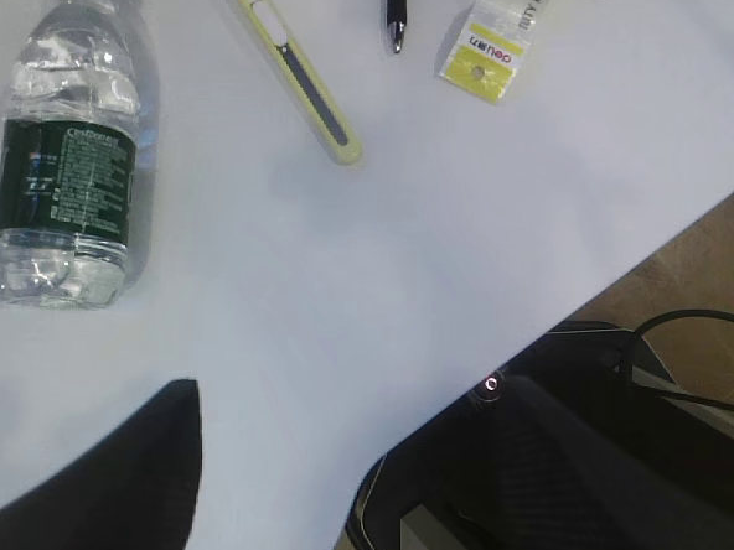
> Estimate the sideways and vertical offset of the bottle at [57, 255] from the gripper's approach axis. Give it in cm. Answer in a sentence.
Move the gripper 12.7 centimeters to the left and 2.3 centimeters down.
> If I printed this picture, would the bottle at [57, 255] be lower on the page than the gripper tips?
No.
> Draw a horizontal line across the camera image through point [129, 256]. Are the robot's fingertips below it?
Yes.
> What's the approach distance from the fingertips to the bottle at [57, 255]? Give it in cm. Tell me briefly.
The bottle at [57, 255]: 15.3 centimeters.
